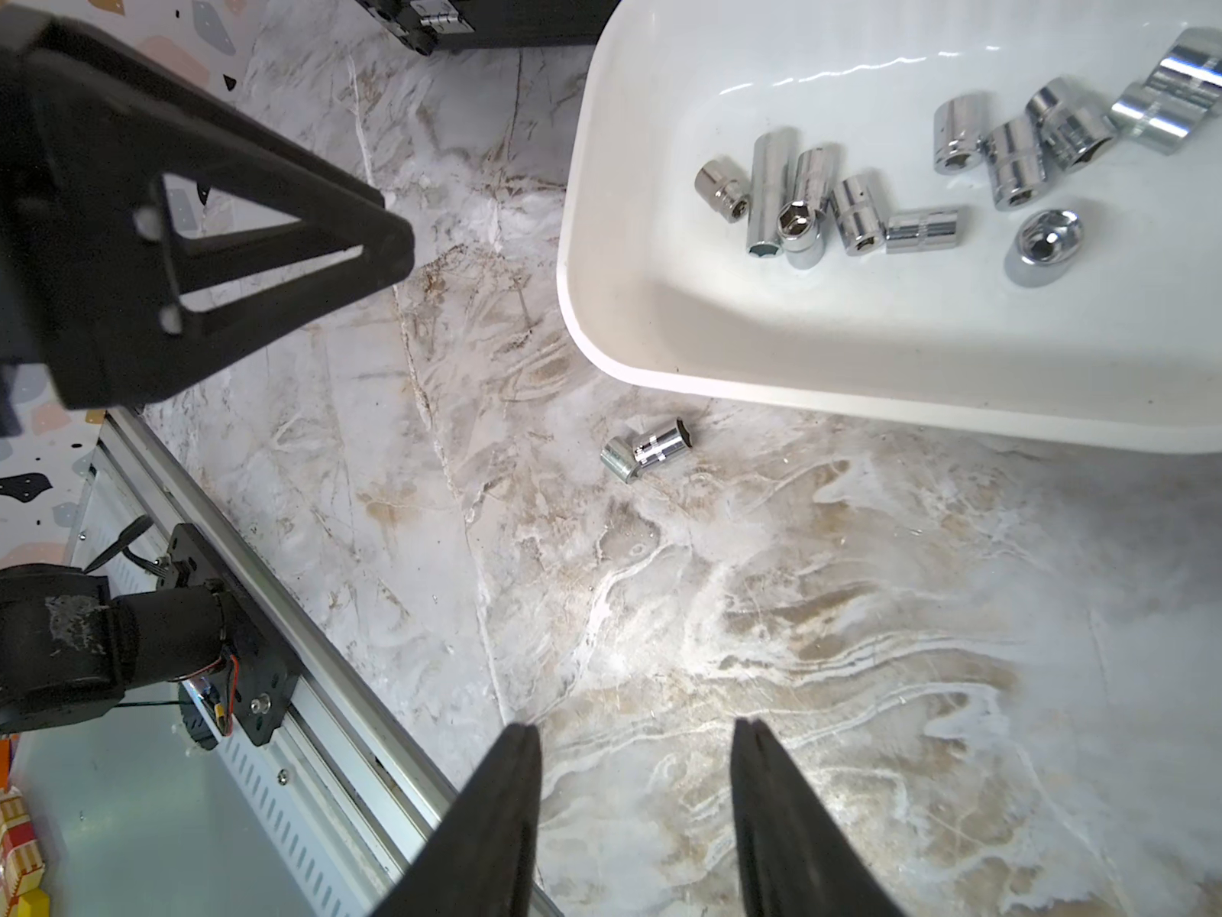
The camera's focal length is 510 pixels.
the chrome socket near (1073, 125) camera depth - 18.2 cm
